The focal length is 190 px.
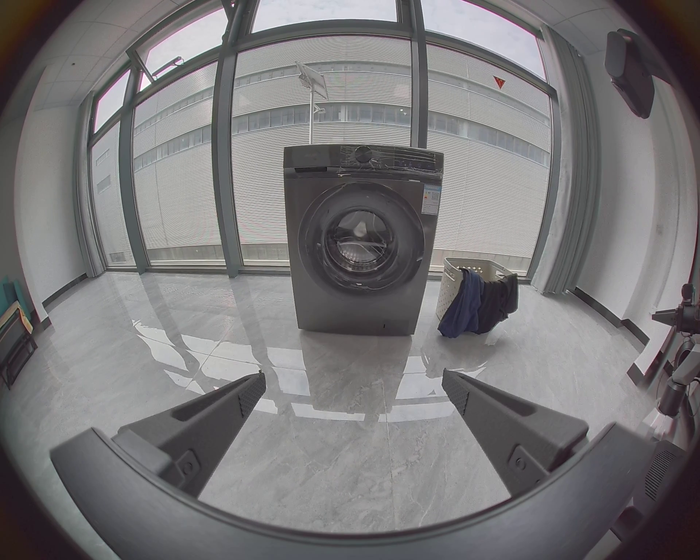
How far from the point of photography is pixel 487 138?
109.3 centimetres

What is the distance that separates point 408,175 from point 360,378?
0.788 m

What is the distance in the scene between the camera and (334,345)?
0.875 metres

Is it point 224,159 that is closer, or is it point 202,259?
point 224,159

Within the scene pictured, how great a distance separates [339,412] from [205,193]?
6.219 feet

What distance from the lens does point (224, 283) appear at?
1.402 metres

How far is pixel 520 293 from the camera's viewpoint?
136.1 cm

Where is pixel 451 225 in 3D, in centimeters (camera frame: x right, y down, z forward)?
(84.9, -44.8, 143.7)

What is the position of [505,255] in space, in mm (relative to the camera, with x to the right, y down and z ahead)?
(1527, -236, 1525)

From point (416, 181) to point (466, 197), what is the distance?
1.070 m

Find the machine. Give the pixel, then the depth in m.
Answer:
(360, 241), 0.729 m

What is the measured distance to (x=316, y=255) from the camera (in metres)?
0.750

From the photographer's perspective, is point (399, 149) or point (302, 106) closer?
point (399, 149)

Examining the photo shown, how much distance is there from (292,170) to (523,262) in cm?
224.4

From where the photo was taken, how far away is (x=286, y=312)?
42.89 inches

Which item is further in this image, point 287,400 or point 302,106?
point 302,106

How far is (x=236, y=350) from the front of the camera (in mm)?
791

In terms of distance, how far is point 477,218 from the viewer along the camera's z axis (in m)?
1.395
